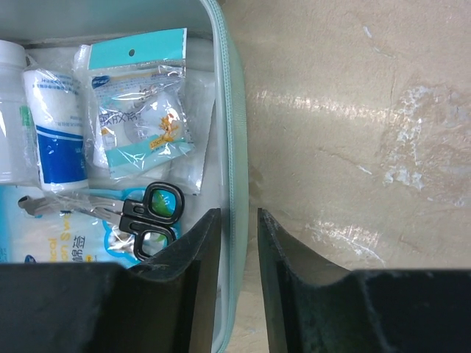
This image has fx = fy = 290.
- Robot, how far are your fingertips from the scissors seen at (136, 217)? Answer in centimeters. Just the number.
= 9.9
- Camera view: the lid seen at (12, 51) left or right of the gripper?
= left
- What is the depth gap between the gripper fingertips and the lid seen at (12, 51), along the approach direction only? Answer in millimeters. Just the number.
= 114
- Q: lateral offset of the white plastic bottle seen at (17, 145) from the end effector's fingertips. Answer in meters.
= left 0.153
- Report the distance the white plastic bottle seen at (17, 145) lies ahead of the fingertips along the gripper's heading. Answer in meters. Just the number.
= 0.063
